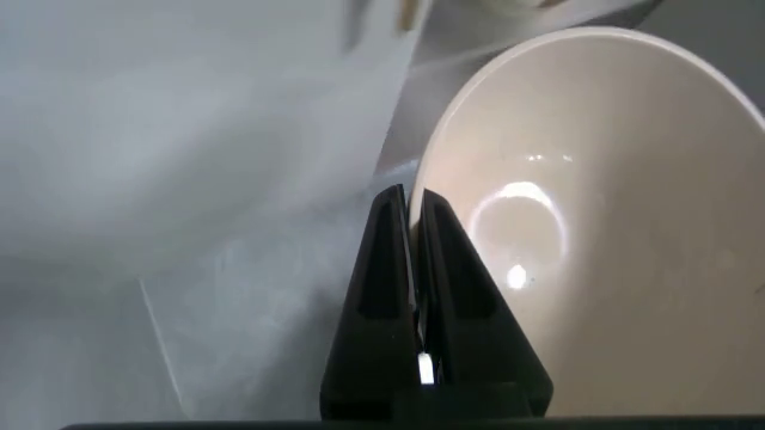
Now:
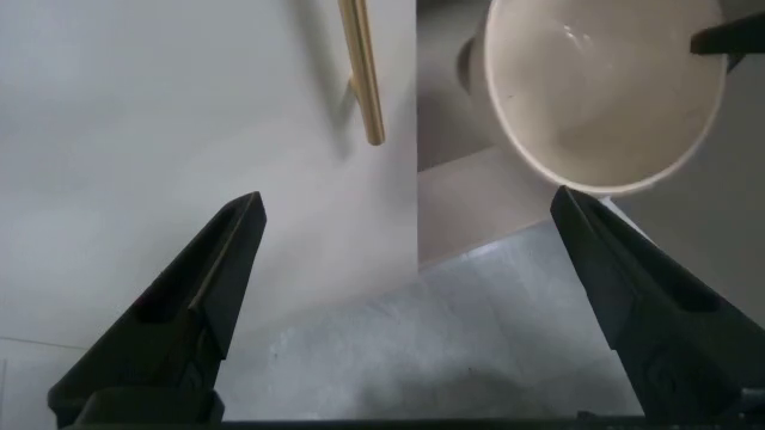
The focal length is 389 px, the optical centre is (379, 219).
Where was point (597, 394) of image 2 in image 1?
hidden
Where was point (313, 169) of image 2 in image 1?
[319, 60]
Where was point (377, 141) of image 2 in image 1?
[407, 31]
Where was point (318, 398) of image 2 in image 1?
[277, 302]
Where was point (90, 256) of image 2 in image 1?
[58, 155]
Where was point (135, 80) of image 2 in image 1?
out of view
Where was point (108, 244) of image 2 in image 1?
[82, 141]
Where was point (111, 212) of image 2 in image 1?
[95, 100]
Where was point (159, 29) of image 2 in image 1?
out of view
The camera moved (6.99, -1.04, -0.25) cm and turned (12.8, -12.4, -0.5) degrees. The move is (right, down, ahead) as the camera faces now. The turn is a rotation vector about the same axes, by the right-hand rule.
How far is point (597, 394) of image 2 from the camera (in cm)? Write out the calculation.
Match in image 1: hidden, so can't triangulate
Depth ≈ 66.3 cm
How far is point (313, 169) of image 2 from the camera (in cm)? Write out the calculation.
Match in image 1: (319, 60)
Lens distortion: small
Corrected for the turn = (319, 60) rotated by (-12.8, 12.4, 0.5) degrees = (406, 155)
Shift in x = 406 − 313 = 93 px
Pixels from centre = 406 − 379 = 27 px
Depth = (focal length × move right − pixels from centre × move ahead) ÷ shift = (389 × 6.99 − 27 × (-0.25)) ÷ 93 = (2719.11 − (-6.75)) ÷ 93 = 2725.86 ÷ 93 = 29.3 cm
